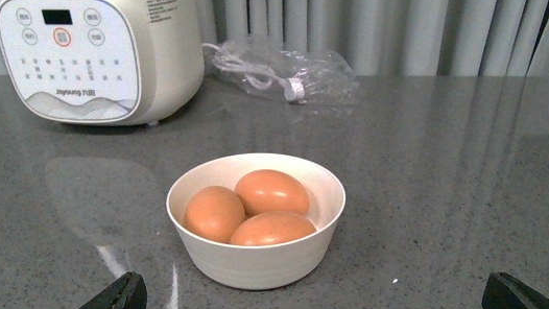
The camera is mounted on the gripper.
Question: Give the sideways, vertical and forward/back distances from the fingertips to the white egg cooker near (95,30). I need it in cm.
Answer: Move 18.6 cm left, 0.2 cm up and 35.7 cm forward.

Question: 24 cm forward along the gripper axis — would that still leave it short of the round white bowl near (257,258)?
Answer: no

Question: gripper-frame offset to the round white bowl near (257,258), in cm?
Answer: The hand-frame displacement from the fingertips to the round white bowl near (257,258) is 1.7 cm left, 7.9 cm down and 10.6 cm forward.

